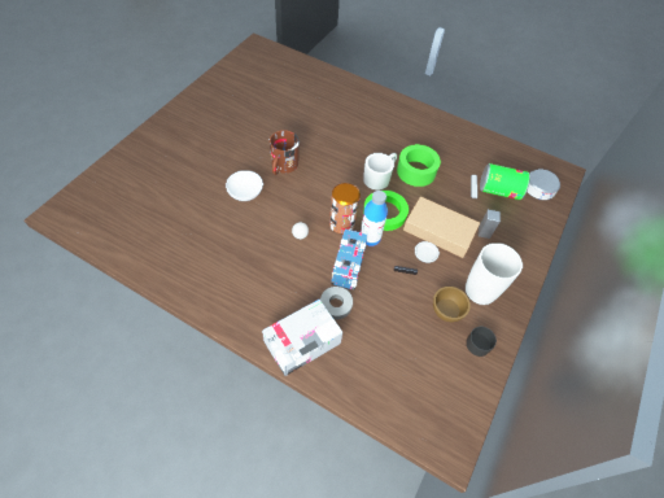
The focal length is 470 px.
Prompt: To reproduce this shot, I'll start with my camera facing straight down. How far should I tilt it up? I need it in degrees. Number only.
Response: 33

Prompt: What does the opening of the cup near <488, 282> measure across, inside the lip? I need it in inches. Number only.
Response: 3

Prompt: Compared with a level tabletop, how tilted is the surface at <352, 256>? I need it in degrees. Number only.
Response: 0

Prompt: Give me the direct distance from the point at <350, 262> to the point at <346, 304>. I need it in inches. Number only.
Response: 4

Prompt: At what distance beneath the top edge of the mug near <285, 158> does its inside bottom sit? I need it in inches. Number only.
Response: 3

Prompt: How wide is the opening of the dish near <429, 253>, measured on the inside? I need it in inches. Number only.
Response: 2

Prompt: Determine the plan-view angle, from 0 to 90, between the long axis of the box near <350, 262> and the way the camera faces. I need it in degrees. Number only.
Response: 9

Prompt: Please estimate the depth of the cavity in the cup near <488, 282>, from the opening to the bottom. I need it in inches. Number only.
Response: 5

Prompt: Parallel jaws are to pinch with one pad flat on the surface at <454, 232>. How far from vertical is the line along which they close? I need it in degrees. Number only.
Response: 0

